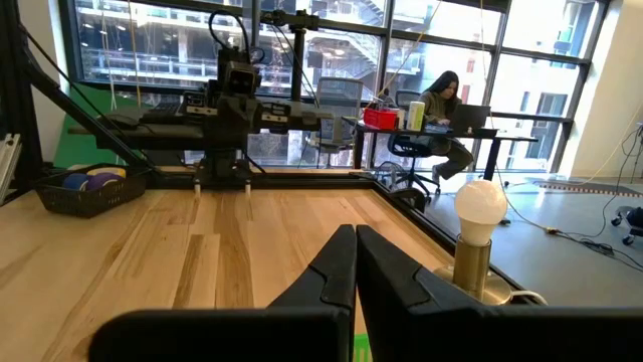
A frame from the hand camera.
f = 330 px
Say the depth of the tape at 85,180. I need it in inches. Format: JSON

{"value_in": 21.6}

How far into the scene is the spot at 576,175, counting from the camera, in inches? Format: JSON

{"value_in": 188.4}

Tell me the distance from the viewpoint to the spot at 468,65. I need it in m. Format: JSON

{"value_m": 3.996}

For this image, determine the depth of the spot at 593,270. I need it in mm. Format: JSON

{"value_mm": 2306}

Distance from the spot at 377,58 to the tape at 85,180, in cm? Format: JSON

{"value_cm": 352.7}

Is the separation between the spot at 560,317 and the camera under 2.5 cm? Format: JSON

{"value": false}

